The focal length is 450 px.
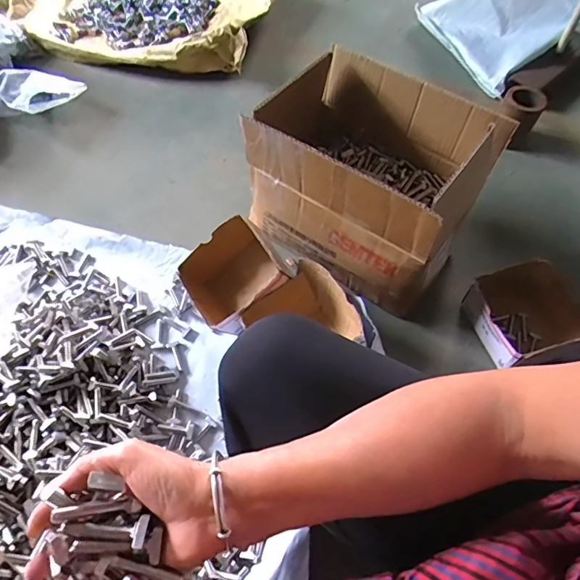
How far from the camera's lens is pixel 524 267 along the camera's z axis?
2.409 ft

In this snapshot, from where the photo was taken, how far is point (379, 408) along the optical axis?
0.33m

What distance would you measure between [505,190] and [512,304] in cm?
33.8

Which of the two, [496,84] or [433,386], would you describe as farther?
[496,84]

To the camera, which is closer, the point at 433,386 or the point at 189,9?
the point at 433,386

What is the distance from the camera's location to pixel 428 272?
0.69 metres

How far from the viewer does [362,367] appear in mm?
404

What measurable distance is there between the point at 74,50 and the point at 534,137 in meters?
1.11

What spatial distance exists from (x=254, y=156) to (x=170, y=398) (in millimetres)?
403

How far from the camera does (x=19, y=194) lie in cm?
94.9

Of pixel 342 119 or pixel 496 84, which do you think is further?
pixel 496 84

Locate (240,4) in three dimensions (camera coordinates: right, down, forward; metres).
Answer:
(-0.132, -0.759, 1.193)

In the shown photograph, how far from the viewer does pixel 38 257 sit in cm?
82.8

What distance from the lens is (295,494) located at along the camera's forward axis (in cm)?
29.4

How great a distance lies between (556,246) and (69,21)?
1.36m

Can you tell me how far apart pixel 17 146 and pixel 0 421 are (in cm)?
66.0

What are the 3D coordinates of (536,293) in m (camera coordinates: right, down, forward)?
(0.420, 0.006, 0.766)

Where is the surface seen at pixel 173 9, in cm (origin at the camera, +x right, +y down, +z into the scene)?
(-31.3, -75.4, 120.6)

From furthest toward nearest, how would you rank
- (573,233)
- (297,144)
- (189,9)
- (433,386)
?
(189,9) > (573,233) > (297,144) > (433,386)

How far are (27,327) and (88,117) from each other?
0.55 meters

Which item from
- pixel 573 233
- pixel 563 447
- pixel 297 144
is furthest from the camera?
pixel 573 233

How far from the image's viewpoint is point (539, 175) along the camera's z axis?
3.165ft

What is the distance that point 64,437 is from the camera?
63.3cm
